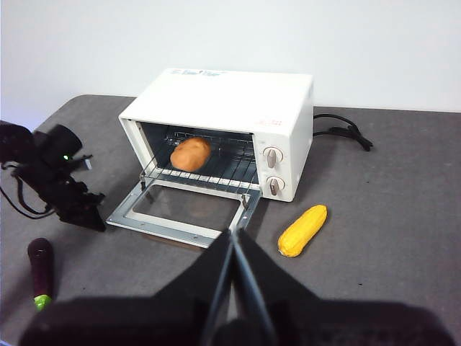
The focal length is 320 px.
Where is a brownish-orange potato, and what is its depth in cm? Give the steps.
Position in the image: (190, 153)
Edges: (177, 168), (205, 140)
Size in pixels = √((205 - 177)² + (168 - 140)²) = 40 px
Actual size ≈ 8.5 cm
Distance = focal length · actual size / size in pixels = 320 · 8.5 / 40 = 68.0 cm
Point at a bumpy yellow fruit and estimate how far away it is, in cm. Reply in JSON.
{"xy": [302, 231], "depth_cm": 60.0}
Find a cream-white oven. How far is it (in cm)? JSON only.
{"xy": [223, 90], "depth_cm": 68.0}
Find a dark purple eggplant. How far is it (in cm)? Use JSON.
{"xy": [39, 267], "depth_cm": 62.6}
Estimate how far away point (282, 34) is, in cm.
83.4
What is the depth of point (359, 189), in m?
0.700
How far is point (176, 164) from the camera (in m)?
0.673
